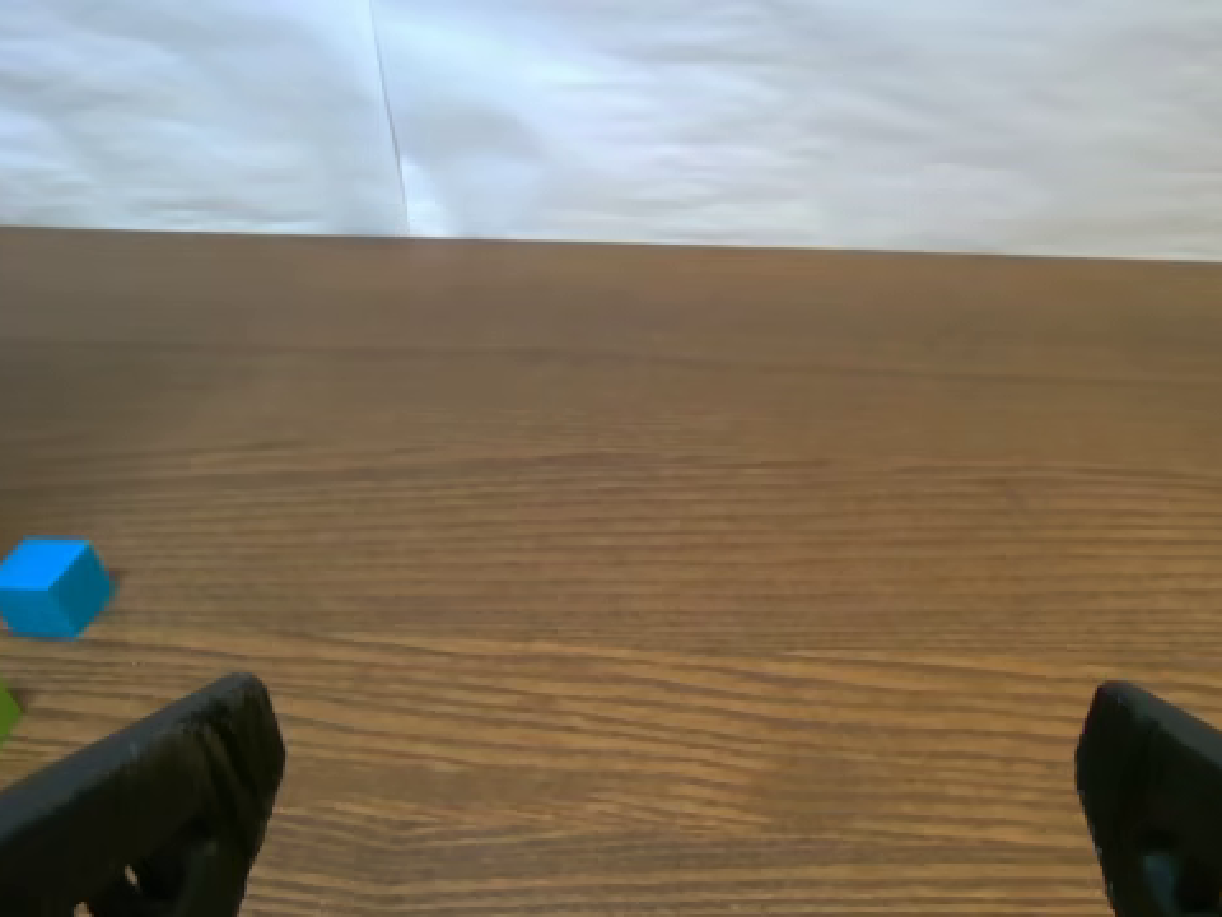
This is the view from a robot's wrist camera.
Question: how wide the blue cube is, in cm? Number only.
Answer: 4.1

Question: How far back from the lens is the blue cube, in cm? Number only.
Answer: 30.2

